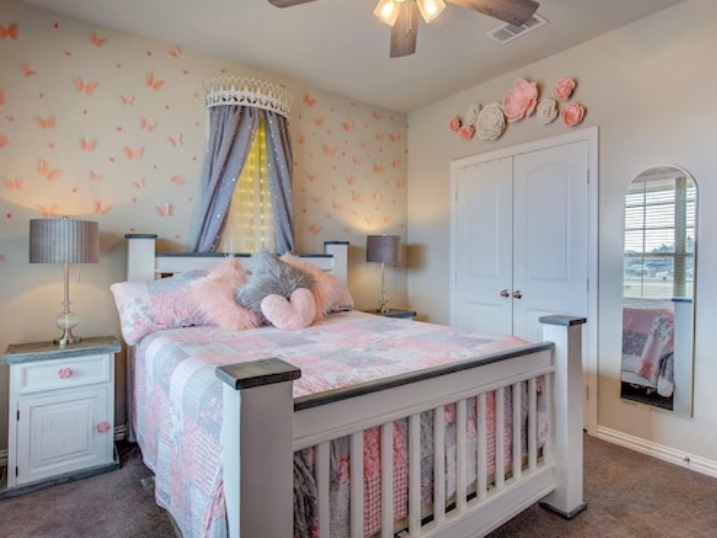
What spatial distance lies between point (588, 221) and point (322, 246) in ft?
7.10

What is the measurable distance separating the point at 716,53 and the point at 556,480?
244 cm

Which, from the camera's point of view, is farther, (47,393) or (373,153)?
(373,153)

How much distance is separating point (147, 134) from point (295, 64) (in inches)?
46.8

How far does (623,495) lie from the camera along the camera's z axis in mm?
2148

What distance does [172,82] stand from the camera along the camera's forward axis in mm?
3136

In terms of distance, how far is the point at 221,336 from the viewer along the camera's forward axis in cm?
232

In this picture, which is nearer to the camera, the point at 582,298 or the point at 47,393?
the point at 47,393

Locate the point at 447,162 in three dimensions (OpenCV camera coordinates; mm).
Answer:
(839, -1001, 4016)

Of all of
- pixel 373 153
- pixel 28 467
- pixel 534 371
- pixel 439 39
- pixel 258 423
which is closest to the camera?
pixel 258 423

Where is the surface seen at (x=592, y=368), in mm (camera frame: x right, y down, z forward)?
(1603, 678, 2910)

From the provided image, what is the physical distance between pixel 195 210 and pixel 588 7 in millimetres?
2881

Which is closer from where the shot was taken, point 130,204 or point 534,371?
point 534,371

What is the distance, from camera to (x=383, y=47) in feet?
9.91

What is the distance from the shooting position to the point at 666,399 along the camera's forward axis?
2536 millimetres

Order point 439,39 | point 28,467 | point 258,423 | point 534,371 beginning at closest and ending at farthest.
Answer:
1. point 258,423
2. point 534,371
3. point 28,467
4. point 439,39

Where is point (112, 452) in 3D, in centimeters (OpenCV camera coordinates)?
(-134, 101, 255)

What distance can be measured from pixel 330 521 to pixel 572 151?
2.78 metres

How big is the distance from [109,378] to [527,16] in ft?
9.19

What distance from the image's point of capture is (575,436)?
1.95 meters

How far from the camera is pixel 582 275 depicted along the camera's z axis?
294 centimetres

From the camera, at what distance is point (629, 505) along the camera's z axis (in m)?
2.06

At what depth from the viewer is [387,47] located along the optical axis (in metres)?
3.02
